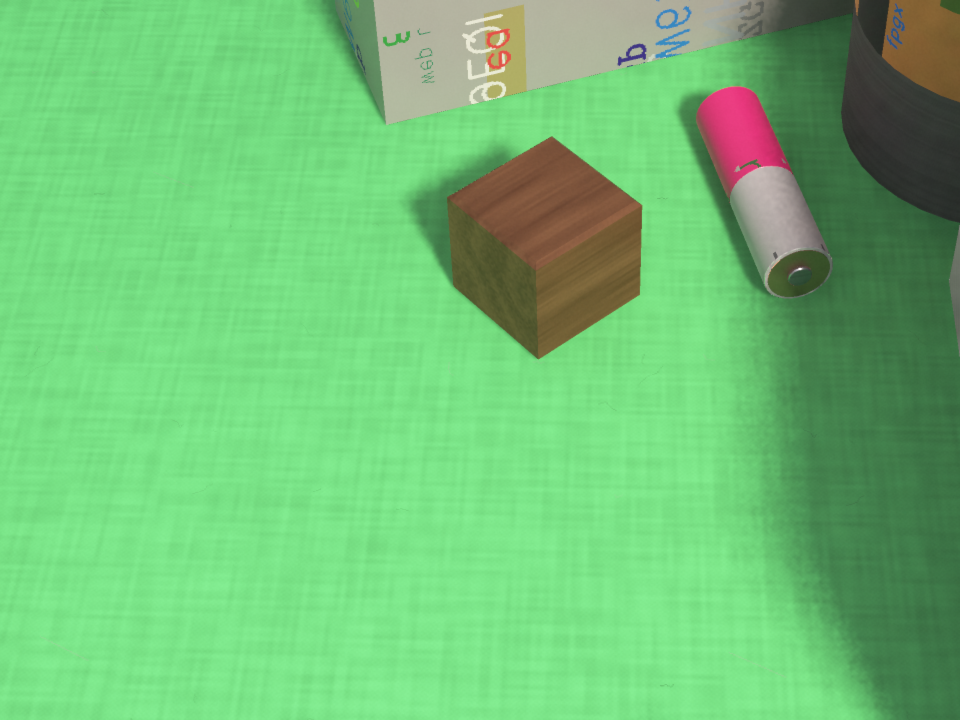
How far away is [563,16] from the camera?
55.4cm

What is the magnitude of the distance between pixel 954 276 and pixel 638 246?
8.2 cm

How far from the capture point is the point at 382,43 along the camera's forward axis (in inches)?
21.32

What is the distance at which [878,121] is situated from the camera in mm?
527

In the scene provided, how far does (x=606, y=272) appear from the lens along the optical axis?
49.6cm

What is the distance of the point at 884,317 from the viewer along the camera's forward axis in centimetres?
50.6

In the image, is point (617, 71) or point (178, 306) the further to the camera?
point (617, 71)

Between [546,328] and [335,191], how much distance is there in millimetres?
86

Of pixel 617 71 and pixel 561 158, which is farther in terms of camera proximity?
pixel 617 71

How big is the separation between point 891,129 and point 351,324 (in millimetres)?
152

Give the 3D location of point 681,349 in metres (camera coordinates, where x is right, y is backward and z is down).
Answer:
(0.051, -0.501, -0.003)

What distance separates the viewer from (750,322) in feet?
1.662

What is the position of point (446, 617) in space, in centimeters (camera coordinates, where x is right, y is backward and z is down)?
(-0.8, -44.9, 5.8)

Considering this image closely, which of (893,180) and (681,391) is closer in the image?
(681,391)

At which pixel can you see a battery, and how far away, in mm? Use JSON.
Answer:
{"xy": [763, 193], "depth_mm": 513}

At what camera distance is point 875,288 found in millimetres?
513

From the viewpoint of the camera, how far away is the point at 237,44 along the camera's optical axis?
0.591 m
